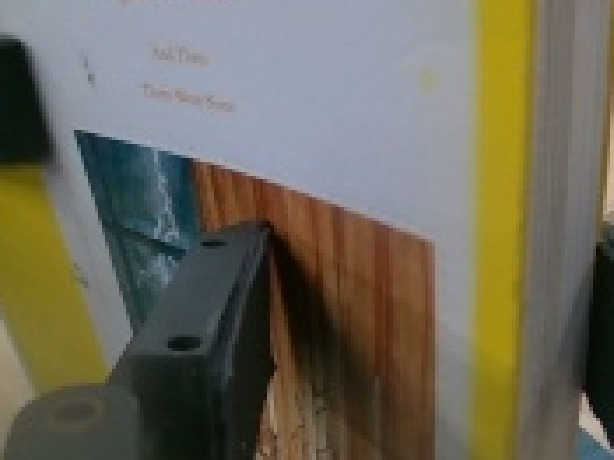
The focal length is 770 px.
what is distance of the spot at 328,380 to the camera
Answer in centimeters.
Approximately 10.6 cm.
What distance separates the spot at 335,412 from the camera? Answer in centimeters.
It's roughly 10.8 cm from the lens.
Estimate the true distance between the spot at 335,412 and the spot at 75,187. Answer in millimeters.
I get 70 mm.
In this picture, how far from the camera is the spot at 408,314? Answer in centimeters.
Close to 8.3 cm.
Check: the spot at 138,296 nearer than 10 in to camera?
yes
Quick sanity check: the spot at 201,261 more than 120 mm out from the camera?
no
